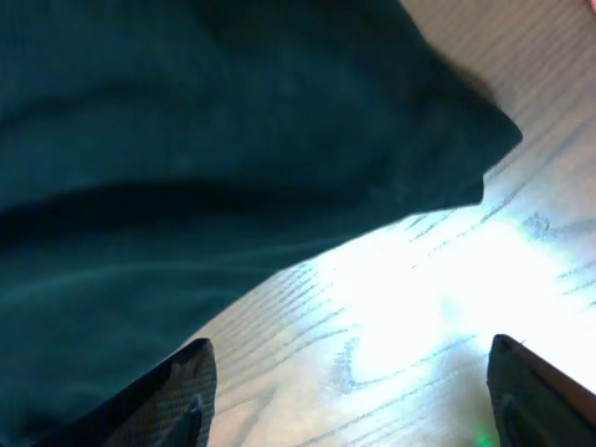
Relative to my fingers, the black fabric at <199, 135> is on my left.
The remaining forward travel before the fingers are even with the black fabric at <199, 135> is 15 centimeters.
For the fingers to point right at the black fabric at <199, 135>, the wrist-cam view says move up.
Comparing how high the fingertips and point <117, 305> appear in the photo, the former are lower.
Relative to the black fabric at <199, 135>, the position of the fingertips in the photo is lower.
